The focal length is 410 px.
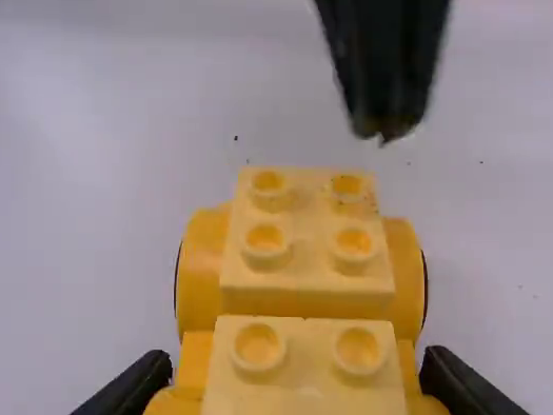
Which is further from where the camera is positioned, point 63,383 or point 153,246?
point 153,246

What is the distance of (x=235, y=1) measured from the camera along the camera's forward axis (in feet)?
0.90

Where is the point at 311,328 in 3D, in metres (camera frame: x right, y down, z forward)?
(0.006, 0.021, 0.071)

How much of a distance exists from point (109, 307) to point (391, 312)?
0.08m

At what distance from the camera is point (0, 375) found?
104 millimetres

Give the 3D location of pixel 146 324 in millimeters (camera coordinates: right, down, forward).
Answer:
(-35, 32, 114)

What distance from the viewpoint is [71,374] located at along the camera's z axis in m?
0.10

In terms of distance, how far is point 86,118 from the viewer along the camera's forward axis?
18.1 centimetres

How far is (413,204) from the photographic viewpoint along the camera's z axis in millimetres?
147

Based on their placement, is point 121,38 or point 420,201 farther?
point 121,38

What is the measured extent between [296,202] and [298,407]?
0.04 meters

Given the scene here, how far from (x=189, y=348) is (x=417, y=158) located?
0.12 meters

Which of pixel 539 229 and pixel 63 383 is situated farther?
pixel 539 229

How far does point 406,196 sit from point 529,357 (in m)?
0.07

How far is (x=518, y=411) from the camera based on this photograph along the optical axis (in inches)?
2.38

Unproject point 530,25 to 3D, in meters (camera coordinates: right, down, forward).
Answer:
(0.166, -0.119, 0.262)

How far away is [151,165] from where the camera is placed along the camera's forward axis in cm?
16.0

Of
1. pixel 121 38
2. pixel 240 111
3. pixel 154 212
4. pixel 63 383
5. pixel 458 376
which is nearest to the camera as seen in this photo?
pixel 458 376

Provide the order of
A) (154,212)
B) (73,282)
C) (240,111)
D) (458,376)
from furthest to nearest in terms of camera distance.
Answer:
(240,111)
(154,212)
(73,282)
(458,376)

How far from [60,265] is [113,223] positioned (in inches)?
0.81

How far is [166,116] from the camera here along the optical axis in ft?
0.60

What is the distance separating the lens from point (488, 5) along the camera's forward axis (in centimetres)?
28.5

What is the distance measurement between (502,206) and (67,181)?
159mm
